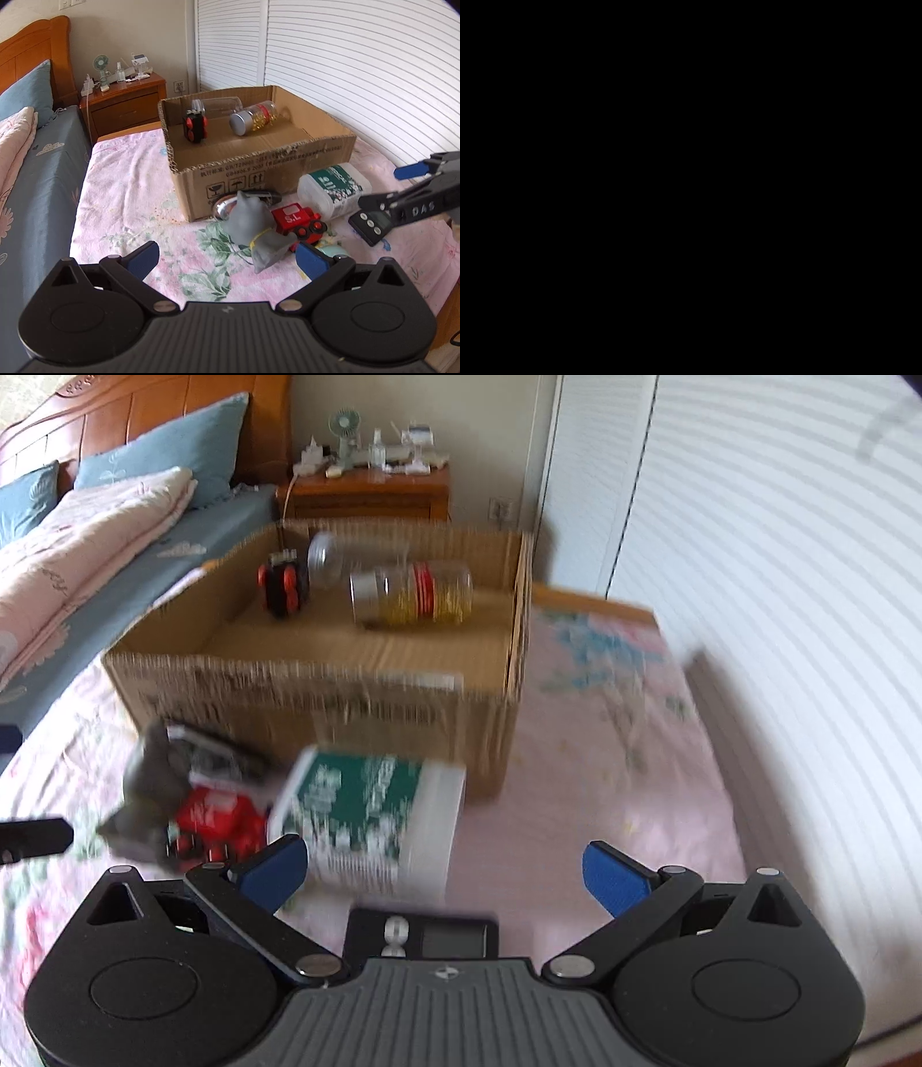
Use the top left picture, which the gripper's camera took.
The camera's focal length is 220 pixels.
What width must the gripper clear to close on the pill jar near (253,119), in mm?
Probably around 42mm.
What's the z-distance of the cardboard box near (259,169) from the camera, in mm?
228mm or so.
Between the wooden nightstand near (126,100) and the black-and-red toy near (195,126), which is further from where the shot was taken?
It would be the wooden nightstand.
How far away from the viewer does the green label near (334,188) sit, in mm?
Its depth is about 232mm.
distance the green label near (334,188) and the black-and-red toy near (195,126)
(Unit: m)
Around 0.221m, point to point.
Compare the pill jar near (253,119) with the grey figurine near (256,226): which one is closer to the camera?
the grey figurine
